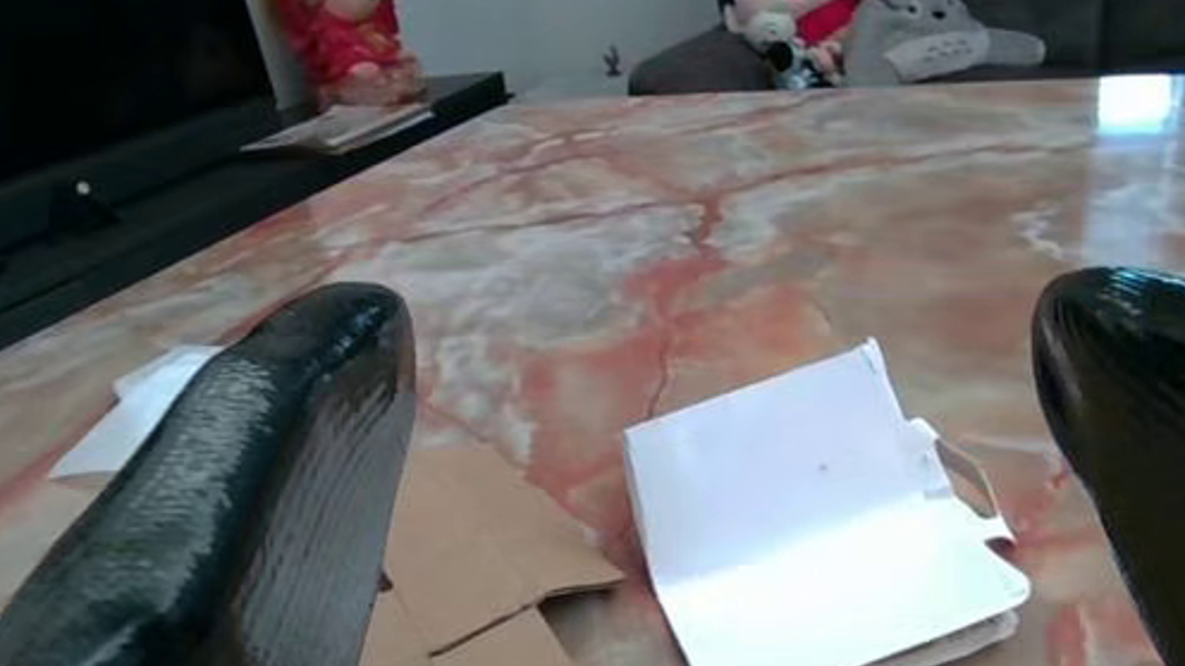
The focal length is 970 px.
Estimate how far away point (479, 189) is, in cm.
68.7
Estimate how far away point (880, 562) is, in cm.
26.3
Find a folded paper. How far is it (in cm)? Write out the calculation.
Pixel: (815, 521)
Edges: (655, 593), (951, 485)
Size in the image = √((951 - 655)² + (593 - 485)²) = 315 px
Real size ≈ 9.3 cm
Distance = focal length × real size / size in the image = 970 × 9.3 / 315 = 28.6 cm
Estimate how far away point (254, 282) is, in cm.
58.3
